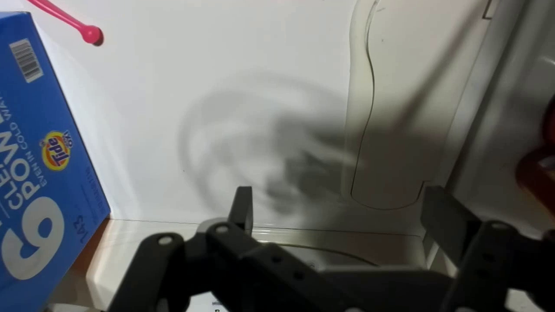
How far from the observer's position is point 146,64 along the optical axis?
1.175 feet

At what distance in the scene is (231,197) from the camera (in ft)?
1.52

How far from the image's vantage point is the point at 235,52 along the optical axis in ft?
1.13

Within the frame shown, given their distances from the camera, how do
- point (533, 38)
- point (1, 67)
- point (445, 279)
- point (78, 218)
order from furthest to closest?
point (78, 218)
point (533, 38)
point (1, 67)
point (445, 279)

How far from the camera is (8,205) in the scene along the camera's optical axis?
1.014ft

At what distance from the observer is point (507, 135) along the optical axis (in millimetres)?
385

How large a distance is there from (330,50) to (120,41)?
0.23m

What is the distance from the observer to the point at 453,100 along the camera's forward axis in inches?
14.10

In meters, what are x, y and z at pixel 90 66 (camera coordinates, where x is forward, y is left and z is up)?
(0.362, 0.215, 0.104)

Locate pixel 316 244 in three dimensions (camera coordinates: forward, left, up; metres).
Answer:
(0.482, -0.056, -0.132)

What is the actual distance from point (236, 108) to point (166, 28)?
0.370 ft

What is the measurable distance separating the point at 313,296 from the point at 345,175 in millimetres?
361

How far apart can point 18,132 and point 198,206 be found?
23.3 cm

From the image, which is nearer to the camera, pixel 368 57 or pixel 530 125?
pixel 368 57

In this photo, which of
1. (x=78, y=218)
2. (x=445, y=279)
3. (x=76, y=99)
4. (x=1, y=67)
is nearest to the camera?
(x=445, y=279)

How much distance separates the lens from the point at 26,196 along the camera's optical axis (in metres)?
0.33

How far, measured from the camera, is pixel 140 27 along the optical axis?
337mm

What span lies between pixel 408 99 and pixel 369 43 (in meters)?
0.08

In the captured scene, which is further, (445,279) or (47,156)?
(47,156)

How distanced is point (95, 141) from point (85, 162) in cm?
3.3

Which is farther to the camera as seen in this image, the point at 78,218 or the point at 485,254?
the point at 78,218

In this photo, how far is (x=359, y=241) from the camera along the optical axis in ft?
1.59

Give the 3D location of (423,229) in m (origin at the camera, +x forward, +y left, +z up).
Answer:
(0.483, -0.219, -0.109)
